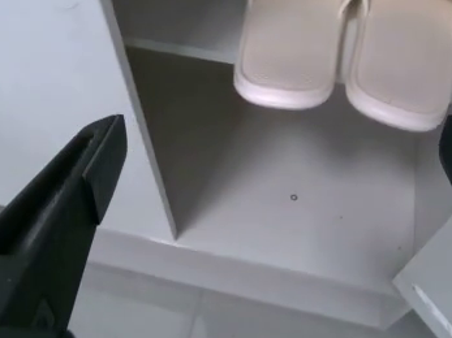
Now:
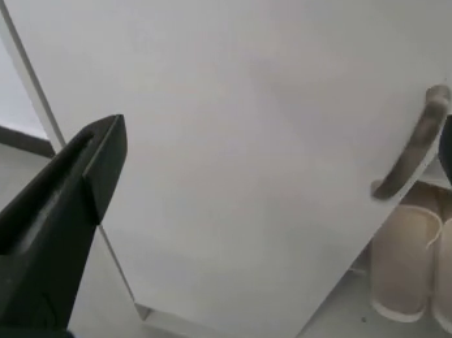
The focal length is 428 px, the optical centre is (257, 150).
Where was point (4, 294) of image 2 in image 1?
on the gripper
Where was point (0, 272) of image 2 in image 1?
on the gripper
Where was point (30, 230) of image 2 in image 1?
on the gripper
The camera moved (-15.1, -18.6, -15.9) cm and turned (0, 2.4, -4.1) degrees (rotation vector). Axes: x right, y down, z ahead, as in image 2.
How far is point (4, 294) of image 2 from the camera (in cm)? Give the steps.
Match in image 1: it moves with the camera, so can't triangulate
Depth by eye ≈ 6.5 cm
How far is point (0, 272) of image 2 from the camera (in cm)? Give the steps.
Match in image 1: it moves with the camera, so can't triangulate
Depth by eye ≈ 6.9 cm
